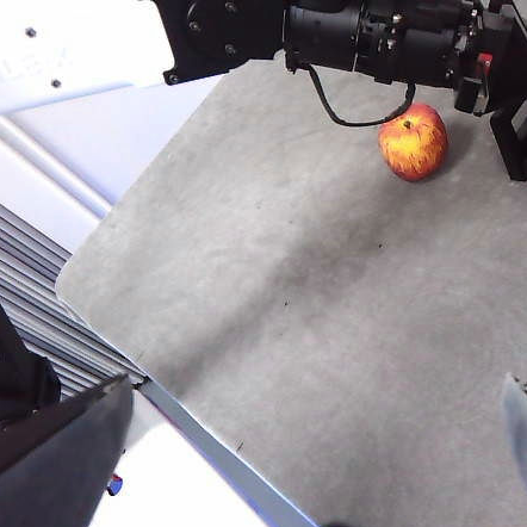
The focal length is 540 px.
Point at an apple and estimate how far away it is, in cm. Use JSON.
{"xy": [411, 140], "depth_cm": 53.8}
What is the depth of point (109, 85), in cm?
32.1
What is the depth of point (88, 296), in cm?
80.0
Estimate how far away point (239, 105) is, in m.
0.886
